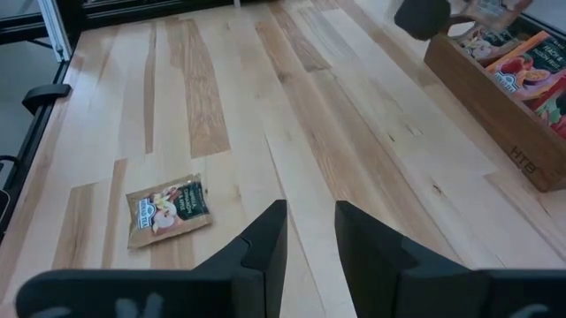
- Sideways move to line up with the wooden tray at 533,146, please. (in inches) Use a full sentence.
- The off-center distance of the wooden tray at 533,146 from the gripper centerline is 9.1 in right.
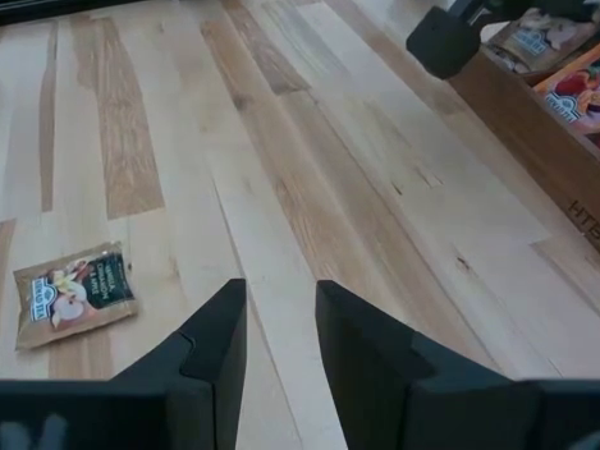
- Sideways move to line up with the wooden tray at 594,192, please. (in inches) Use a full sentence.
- The off-center distance of the wooden tray at 594,192 from the gripper centerline is 9.1 in right.
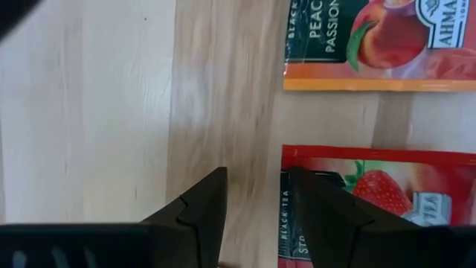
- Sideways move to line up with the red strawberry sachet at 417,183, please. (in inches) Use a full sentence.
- The off-center distance of the red strawberry sachet at 417,183 from the gripper centerline is 2.5 in right.
